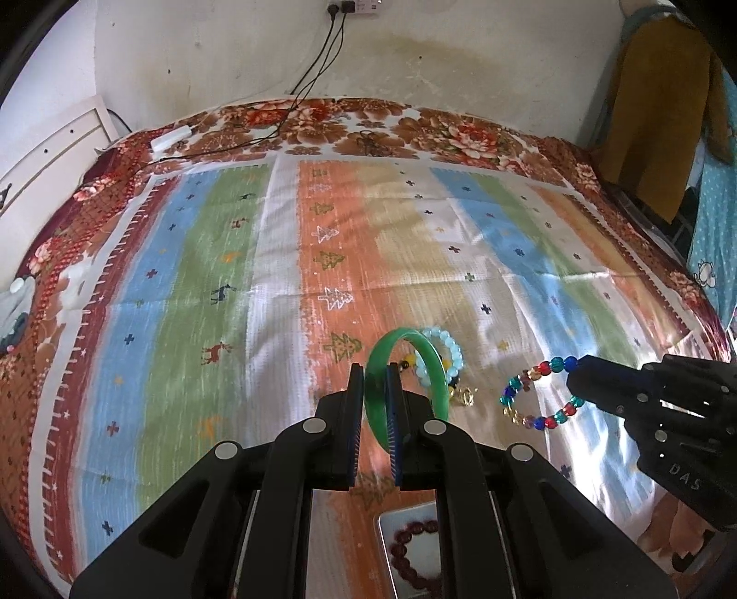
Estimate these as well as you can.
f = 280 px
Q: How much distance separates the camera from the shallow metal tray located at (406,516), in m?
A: The camera is 0.191 m from the shallow metal tray located at (406,516).
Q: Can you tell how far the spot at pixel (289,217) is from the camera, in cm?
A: Maybe 43.9 cm.
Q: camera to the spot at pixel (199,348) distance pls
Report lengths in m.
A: 0.266 m from the camera.
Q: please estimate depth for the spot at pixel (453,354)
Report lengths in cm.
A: Maybe 30.4 cm.
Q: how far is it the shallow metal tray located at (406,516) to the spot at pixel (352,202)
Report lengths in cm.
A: Estimated: 47.4 cm.
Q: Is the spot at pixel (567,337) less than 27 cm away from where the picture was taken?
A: Nope.
